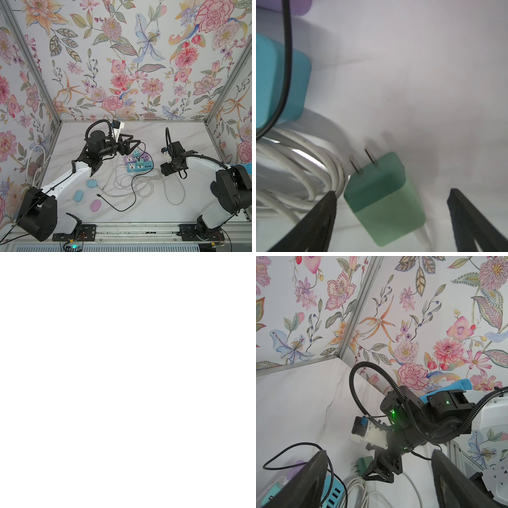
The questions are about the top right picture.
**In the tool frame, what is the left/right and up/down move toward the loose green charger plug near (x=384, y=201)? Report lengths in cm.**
0.3 centimeters left / 1.2 centimeters up

